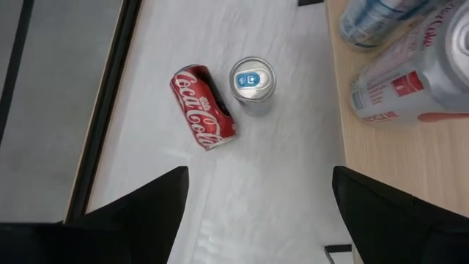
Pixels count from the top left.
In this shot, the vertical image direction of the red Coca-Cola can seen at [209, 118] with respect to the slim can seen at [371, 17] is down.
The slim can seen at [371, 17], compared to the red Coca-Cola can seen at [209, 118], appears on the right side in the image.
the depth move for the slim can seen at [371, 17] to reach the red Coca-Cola can seen at [209, 118], relative to the camera, is farther
Vertical direction in the photo, the silver can seen at [253, 81] to the slim can seen at [371, 17]: up.
Carrying the silver can seen at [253, 81] to the slim can seen at [371, 17] means a horizontal move to the right in the frame.
